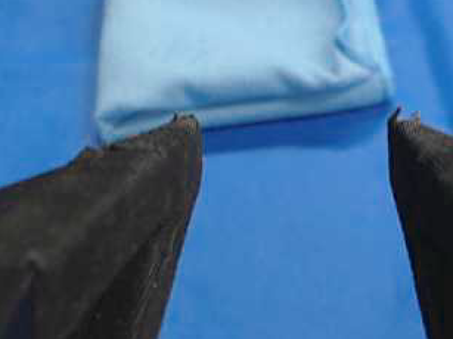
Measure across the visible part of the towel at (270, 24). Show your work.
Real size ≈ 14.7 cm
Opposite edges: (100, 47), (375, 10)
Size in pixels = √((375 − 100)² + (47 − 10)²) = 277 px
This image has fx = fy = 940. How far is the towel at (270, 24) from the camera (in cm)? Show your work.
Distance from the camera = focal length × real size ÷ size in pixels = 940 × 14.7 ÷ 277 = 49.9 cm
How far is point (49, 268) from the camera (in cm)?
9.3
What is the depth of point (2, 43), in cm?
53.7
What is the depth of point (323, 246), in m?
0.411
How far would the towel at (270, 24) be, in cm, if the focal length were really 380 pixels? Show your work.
Distance from the camera = focal length × real size ÷ size in pixels = 380 × 14.7 ÷ 277 = 20.2 cm
